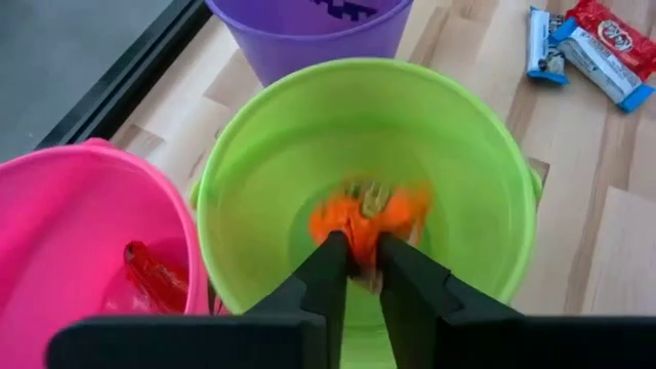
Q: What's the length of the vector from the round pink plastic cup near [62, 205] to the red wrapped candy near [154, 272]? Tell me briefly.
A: Roughly 7.1 cm in a straight line.
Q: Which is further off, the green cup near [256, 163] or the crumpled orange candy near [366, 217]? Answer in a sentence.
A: That would be the green cup.
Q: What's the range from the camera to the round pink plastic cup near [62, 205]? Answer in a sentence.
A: It's roughly 19.2 cm from the lens.
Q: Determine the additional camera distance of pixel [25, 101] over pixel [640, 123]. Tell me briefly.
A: Something like 107.8 cm.
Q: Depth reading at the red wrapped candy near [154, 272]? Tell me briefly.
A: 23.0 cm from the camera.
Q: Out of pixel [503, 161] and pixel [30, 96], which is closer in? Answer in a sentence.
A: Pixel [503, 161] is nearer the lens.
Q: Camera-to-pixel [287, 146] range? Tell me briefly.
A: Looks like 20.2 cm.
